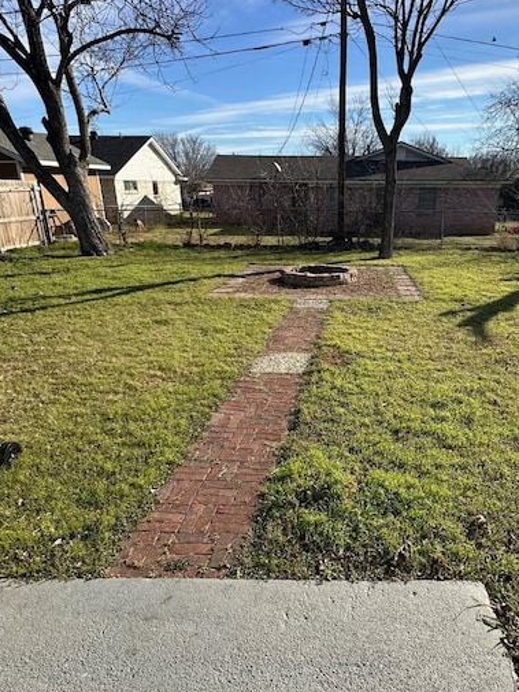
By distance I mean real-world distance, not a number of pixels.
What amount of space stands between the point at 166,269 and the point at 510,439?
963 cm

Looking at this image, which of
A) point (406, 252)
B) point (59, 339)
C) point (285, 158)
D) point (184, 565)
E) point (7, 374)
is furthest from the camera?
point (285, 158)

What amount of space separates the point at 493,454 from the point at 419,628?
5.31 ft

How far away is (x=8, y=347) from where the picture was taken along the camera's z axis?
6.25m

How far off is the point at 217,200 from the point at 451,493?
23490 mm

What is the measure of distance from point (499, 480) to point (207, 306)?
227 inches

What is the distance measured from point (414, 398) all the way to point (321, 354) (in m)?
1.46

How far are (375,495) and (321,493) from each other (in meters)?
0.33

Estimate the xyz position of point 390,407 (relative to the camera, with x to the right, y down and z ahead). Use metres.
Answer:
(1.11, 0.52, 4.01)

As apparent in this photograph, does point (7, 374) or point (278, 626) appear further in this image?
point (7, 374)

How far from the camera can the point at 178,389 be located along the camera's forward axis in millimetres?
4639

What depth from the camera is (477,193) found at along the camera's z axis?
21.2 metres

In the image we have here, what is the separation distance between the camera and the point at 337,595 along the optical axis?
2173 millimetres

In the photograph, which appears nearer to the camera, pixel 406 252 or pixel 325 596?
pixel 325 596

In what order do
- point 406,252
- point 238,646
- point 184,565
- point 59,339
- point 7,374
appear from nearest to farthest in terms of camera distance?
point 238,646 < point 184,565 < point 7,374 < point 59,339 < point 406,252

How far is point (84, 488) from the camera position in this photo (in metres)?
3.17

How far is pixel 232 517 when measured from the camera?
2.80 meters

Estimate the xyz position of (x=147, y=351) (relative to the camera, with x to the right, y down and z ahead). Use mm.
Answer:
(-1221, 72, 5822)

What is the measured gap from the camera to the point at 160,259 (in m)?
13.5

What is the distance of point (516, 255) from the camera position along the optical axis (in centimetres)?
1325

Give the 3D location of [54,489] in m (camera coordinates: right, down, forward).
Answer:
(-1.22, 0.88, 3.18)

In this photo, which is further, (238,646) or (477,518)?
(477,518)

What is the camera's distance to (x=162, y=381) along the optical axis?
488cm
